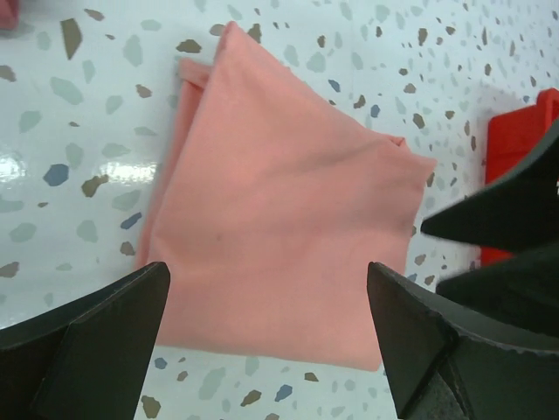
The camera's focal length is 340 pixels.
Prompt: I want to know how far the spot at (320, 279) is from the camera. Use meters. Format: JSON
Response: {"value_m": 0.290}

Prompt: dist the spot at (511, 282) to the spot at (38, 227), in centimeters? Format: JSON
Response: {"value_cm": 26.9}

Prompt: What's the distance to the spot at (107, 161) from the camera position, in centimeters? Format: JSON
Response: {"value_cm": 23.2}

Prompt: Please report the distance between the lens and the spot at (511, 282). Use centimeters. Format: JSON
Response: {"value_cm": 16.0}

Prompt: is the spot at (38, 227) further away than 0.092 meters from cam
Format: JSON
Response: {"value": true}

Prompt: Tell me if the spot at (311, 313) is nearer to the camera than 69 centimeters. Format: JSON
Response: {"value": true}

